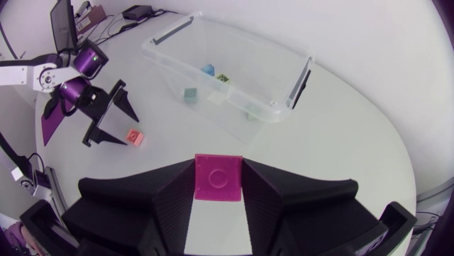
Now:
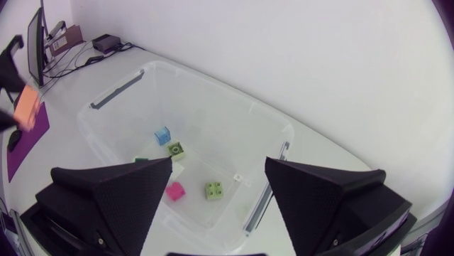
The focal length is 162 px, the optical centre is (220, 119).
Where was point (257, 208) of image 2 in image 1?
[293, 92]
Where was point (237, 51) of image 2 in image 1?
[265, 7]
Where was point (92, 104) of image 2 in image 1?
[153, 39]
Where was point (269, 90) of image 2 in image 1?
[295, 39]
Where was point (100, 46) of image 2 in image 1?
[132, 15]
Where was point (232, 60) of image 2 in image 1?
[261, 15]
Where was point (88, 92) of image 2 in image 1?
[129, 51]
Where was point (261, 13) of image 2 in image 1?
out of view
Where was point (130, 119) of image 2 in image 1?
[181, 56]
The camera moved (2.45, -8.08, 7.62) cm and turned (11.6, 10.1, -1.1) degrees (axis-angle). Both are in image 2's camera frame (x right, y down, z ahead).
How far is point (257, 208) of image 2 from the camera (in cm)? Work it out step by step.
Match in image 1: (293, 92)
Lens distortion: too large to triangulate
Estimated depth ≈ 14.1 cm
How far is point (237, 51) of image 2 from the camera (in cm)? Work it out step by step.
Match in image 1: (265, 7)
Lens distortion: too large to triangulate
Estimated depth ≈ 46.2 cm
